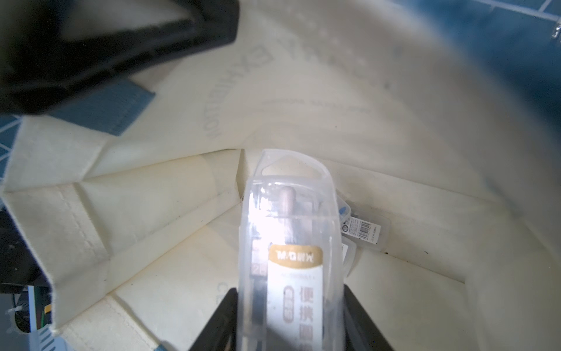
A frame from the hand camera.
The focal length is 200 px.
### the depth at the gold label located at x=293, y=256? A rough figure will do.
0.07 m.

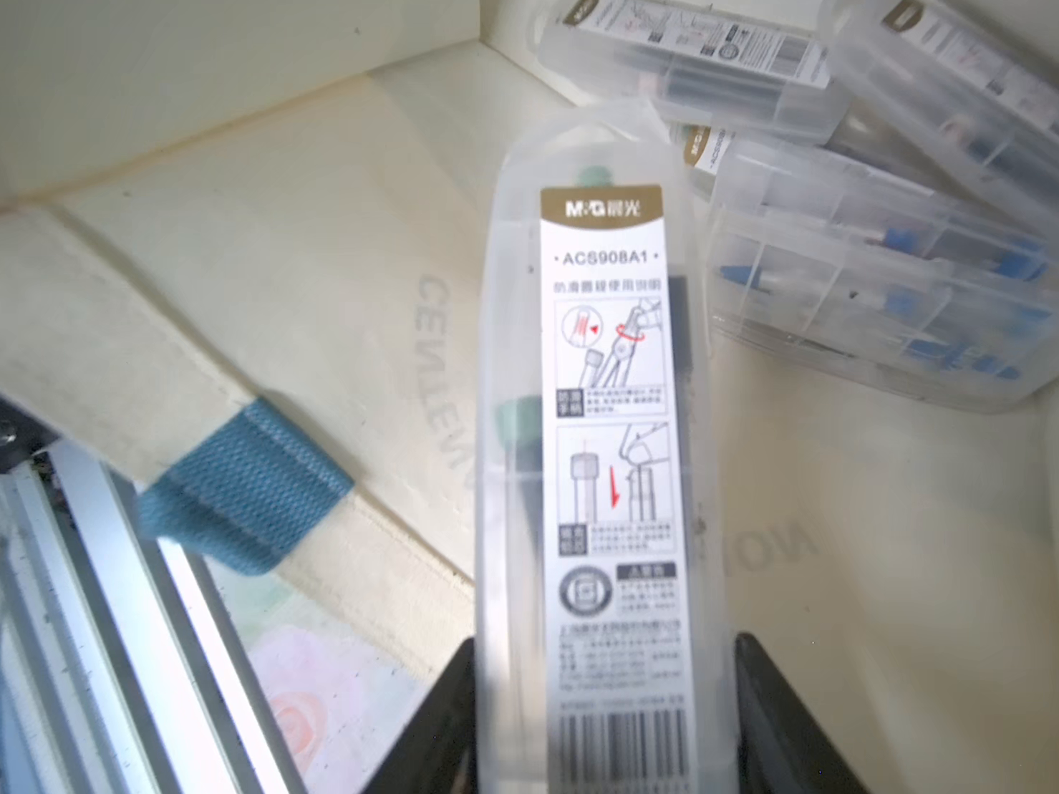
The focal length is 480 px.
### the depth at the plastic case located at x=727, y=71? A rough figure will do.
0.19 m.

